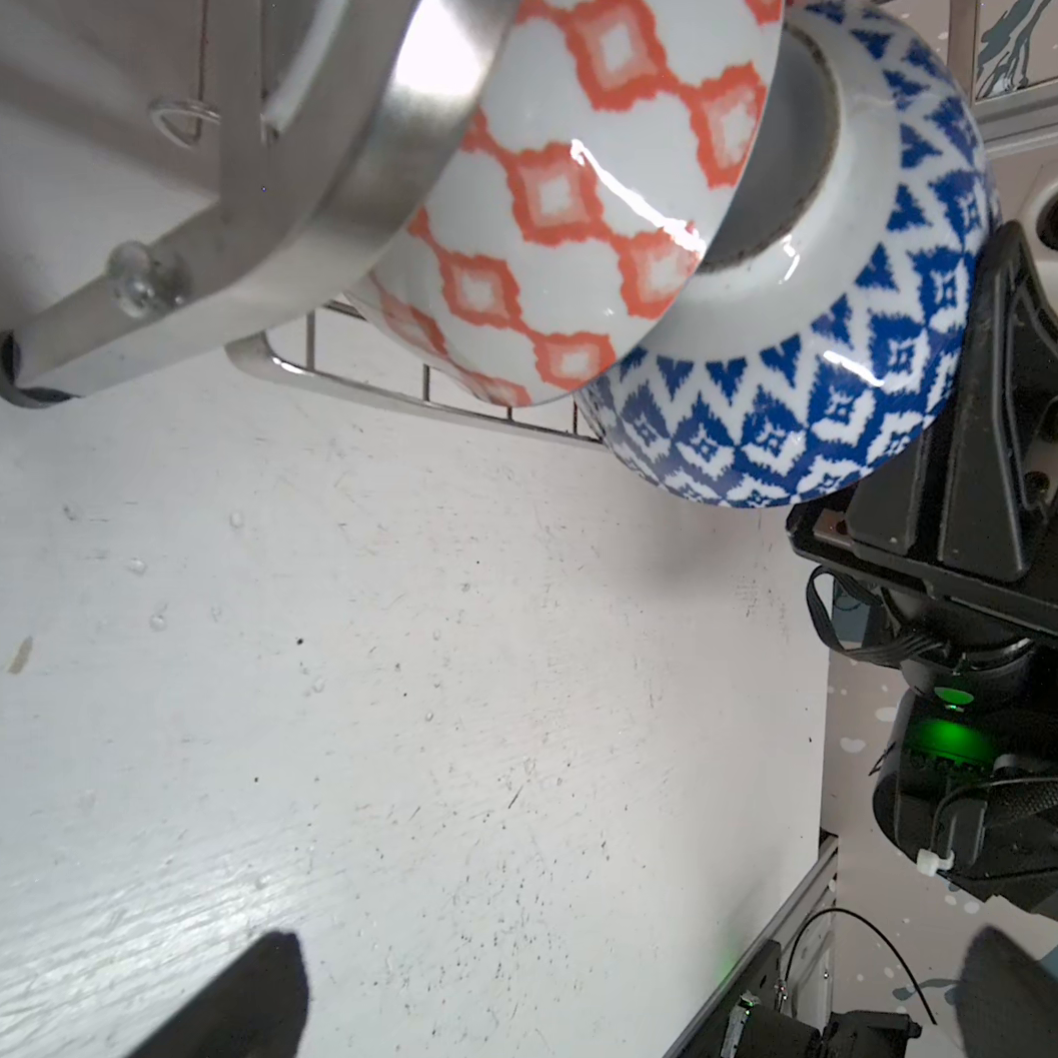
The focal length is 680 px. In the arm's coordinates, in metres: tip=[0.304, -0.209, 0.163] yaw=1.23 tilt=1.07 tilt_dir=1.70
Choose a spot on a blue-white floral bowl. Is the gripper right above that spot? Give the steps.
Blue-white floral bowl: at (788, 377)
Going straight down, the gripper lands at: (114, 771)
Offset right in the picture ≈ 0.061 m
Offset up in the picture ≈ 0.085 m
Picture right, in the arm's axes = (cos(yaw), sin(yaw)) = (cos(1.23), sin(1.23)) = (0.334, 0.942)
Picture up, in the arm's axes = (-sin(yaw), cos(yaw)) = (-0.942, 0.334)
Move = offset right × picture right + offset up × picture up = 0.061 × (0.334, 0.942) + 0.085 × (-0.942, 0.334) = (-0.060, 0.086) m
New position = tip + move = (0.304, -0.209) + (-0.060, 0.086) = (0.244, -0.123) m
Distance to move = √((-0.060)² + 0.086²) = 0.105 m
Lined up (within 0.02 m)? 0.105 ≥ 0.02, so no
